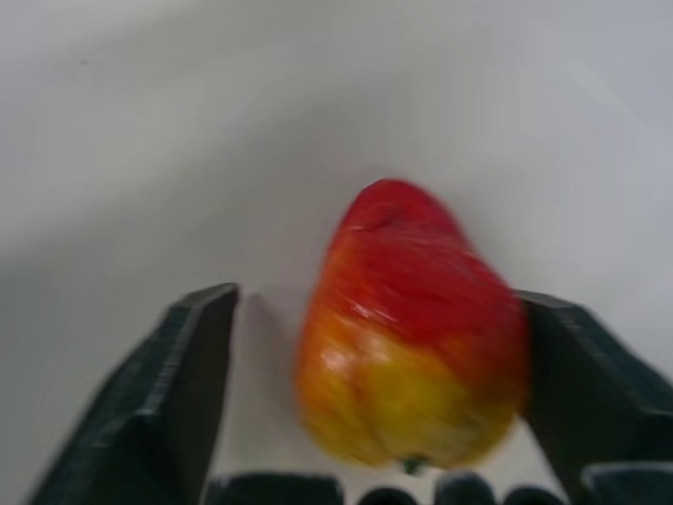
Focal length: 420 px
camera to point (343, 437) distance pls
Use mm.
Point (343, 437) sits about 79 mm away.
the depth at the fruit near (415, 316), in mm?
Depth: 72 mm.
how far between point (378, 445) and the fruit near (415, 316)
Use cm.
It's about 2.6 cm.
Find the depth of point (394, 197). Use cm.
Its depth is about 10.3 cm.
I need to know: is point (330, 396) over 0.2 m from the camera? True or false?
false
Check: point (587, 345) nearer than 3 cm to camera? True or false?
false
